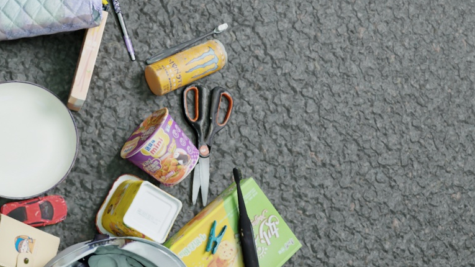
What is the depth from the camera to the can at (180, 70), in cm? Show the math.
Edges: (147, 83), (225, 49)
Physical size parallel to the image plane: about 15.3 cm
Apparent size = sqrt((225 - 147)^2 + (83 - 49)^2) = 85 px
Focal length: about 570 px
Depth = focal length * physical size / apparent size = 570 * 15.3 / 85 = 102.6 cm
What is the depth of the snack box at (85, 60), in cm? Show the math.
Edges: (102, 11), (76, 111)
Physical size parallel to the image plane: about 17.3 cm
Apparent size = sqrt((102 - 76)^2 + (111 - 11)^2) = 103 px
Depth = focal length * physical size / apparent size = 570 * 17.3 / 103 = 95.7 cm
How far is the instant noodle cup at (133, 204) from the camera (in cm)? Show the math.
Edges: (105, 197), (170, 229)
Physical size parallel to the image plane: about 11.8 cm
Apparent size = sqrt((170 - 105)^2 + (229 - 197)^2) = 72 px
Depth = focal length * physical size / apparent size = 570 * 11.8 / 72 = 93.4 cm
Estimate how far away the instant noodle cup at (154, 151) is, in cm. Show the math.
Edges: (137, 127), (190, 172)
Physical size parallel to the image plane: about 11.8 cm
Apparent size = sqrt((190 - 137)^2 + (172 - 127)^2) = 70 px
Depth = focal length * physical size / apparent size = 570 * 11.8 / 70 = 96.1 cm
